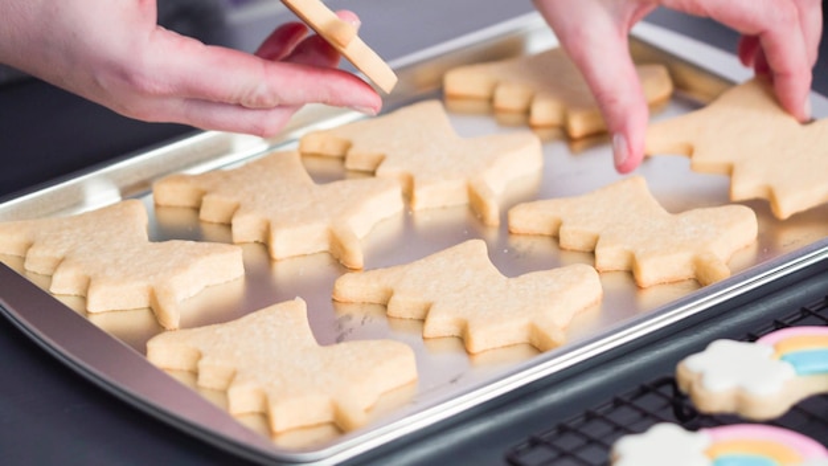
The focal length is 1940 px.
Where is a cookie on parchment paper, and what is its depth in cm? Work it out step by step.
Position in the image: (287, 368)
Edge pixels: (147, 347), (412, 381)
Apparent size = √((412 - 147)² + (381 - 347)²) = 267 px
Physical size ≈ 8.5 cm
Depth = focal length × physical size / apparent size = 1940 × 8.5 / 267 = 61.8 cm
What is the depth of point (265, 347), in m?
0.628
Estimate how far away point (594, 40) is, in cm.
75.9
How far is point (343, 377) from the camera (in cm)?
60.8
